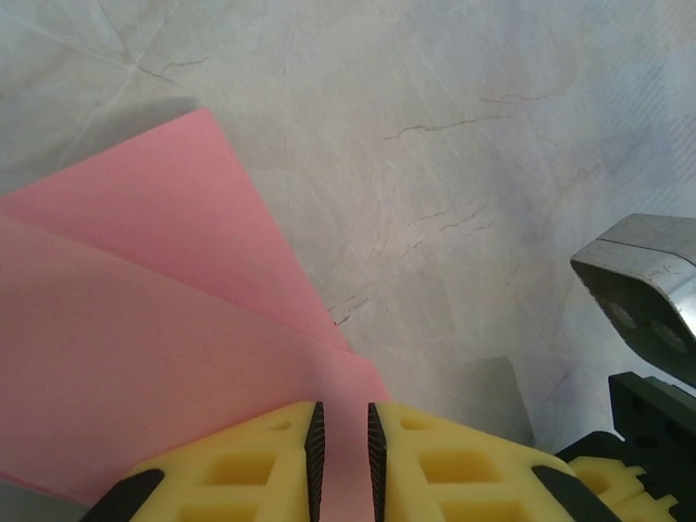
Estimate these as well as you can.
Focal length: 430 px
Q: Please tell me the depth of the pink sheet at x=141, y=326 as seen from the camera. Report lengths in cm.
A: 7.3 cm
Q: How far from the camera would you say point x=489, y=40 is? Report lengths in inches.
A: 6.3 in
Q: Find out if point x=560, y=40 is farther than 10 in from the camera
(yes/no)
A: No
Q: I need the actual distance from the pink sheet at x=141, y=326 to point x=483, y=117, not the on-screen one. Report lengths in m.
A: 0.134 m
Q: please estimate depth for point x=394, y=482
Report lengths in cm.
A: 6.2 cm
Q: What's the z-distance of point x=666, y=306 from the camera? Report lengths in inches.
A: 3.8 in
